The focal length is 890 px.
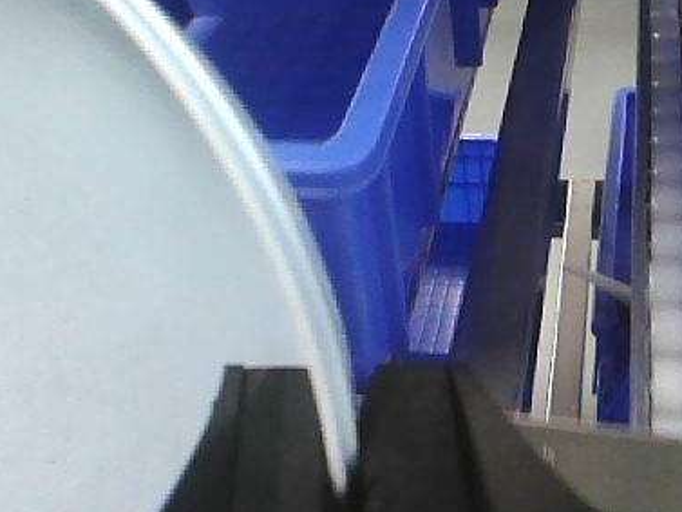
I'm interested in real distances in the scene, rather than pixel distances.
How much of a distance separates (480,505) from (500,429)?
1.2 cm

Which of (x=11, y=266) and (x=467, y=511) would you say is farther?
(x=11, y=266)

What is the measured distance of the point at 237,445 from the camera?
0.322 feet

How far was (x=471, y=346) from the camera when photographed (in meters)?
0.470

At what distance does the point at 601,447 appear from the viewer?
42.9 cm

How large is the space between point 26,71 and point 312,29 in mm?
696

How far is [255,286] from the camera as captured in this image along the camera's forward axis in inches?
4.76

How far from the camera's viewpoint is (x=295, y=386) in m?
0.108

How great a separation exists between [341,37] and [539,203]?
30.4 cm

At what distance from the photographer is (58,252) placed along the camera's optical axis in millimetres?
137

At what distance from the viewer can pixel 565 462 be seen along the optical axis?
435mm

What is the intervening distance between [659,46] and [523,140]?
19.4 centimetres

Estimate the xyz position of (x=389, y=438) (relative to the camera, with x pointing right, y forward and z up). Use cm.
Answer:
(0.5, 10.1, -2.0)

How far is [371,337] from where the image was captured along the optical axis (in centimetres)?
45.4

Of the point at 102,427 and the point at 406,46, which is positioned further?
the point at 406,46

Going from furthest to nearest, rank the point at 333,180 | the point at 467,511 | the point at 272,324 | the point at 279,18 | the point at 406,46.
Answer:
the point at 279,18 → the point at 406,46 → the point at 333,180 → the point at 272,324 → the point at 467,511

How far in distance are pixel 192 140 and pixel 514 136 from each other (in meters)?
0.509

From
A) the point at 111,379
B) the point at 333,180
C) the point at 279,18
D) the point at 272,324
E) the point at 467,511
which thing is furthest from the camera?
the point at 279,18

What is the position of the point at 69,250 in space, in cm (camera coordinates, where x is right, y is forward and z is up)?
(-4.1, 13.6, 0.1)

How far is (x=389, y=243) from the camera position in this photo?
442 millimetres

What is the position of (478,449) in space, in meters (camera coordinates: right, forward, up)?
(0.014, 0.094, -0.020)

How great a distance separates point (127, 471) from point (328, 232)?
26.2 cm

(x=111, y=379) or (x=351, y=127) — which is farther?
(x=351, y=127)
